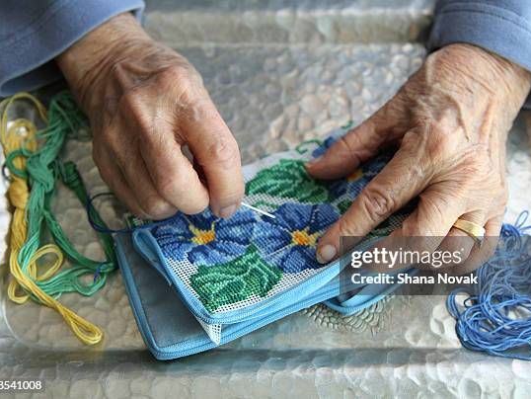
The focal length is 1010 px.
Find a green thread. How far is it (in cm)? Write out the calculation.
Location: (43, 200)
Edges: (51, 100), (71, 291)
Size in the image = √((71 − 51)² + (291 − 100)²) = 192 px
Real size ≈ 13.1 cm
Distance = focal length × real size / size in the image = 1010 × 13.1 / 192 = 68.9 cm
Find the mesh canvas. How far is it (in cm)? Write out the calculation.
Location: (260, 238)
Edges: (177, 285), (390, 155)
Size in the image = √((390 − 177)² + (285 − 155)²) = 250 px
Real size ≈ 15.6 cm
Distance = focal length × real size / size in the image = 1010 × 15.6 / 250 = 63.0 cm
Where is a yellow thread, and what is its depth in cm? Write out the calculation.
Location: (18, 223)
Edges: (6, 99), (83, 342)
Size in the image = √((83 − 6)² + (342 − 99)²) = 255 px
Real size ≈ 16.9 cm
Distance = focal length × real size / size in the image = 1010 × 16.9 / 255 = 66.9 cm
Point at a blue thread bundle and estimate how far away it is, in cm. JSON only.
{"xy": [522, 298], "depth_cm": 64.6}
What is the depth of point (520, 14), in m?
0.678
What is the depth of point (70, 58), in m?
0.707
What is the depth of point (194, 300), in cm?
59.4
